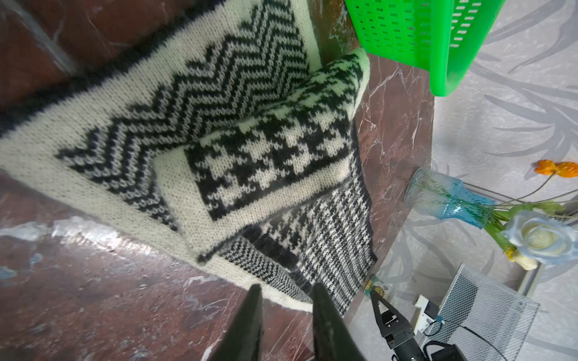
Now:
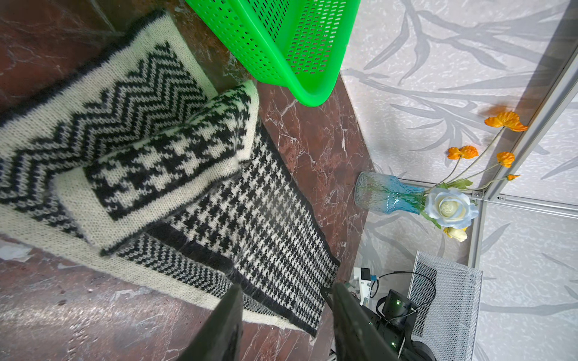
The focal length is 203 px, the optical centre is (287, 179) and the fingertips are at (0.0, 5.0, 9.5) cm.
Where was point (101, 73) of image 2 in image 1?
[212, 21]
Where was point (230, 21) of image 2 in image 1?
out of view
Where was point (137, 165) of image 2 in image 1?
[244, 154]
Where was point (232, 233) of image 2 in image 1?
[302, 229]
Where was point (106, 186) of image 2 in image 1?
[210, 178]
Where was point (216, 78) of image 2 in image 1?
[322, 41]
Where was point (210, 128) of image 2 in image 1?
[329, 114]
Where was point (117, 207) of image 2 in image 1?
[218, 205]
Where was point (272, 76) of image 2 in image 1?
[396, 47]
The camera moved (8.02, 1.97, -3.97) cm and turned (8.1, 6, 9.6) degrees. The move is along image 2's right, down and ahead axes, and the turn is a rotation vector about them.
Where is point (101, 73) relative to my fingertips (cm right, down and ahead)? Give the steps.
Match in image 1: (212, 21)
Lens distortion: small
With the camera's turn undone = (212, 21) rotated by (-8.1, -6, -9.6) degrees = (172, 72)
Parallax in x = 172 - 101 = 71 px
Pixels from centre = 172 - 287 = -115 px
Depth = (focal length · move right - pixels from centre · move ahead) / parallax = (203 · 8.02 - (-115) · (-3.97)) / 71 = (1628.06 - 456.55) / 71 = 1171.51 / 71 = 16.5 cm
Right of the camera ≈ -15.2 cm
Down from the camera ≈ -8.1 cm
Offset = (right, down, depth) - fingertips = (-15.2, -8.1, 16.5) - (0.0, 5.0, 9.5) = (-15.2, -13.1, 7.0) cm
Between the fingers? no
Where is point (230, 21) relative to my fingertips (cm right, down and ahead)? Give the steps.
Match in image 1: out of view, so can't triangulate
Depth by eye ≈ 18.7 cm
Right of the camera ≈ -5.3 cm
Down from the camera ≈ -13.7 cm
Offset = (right, down, depth) - fingertips = (-5.3, -13.7, 18.7) - (0.0, 5.0, 9.5) = (-5.3, -18.7, 9.2) cm
Between the fingers? no
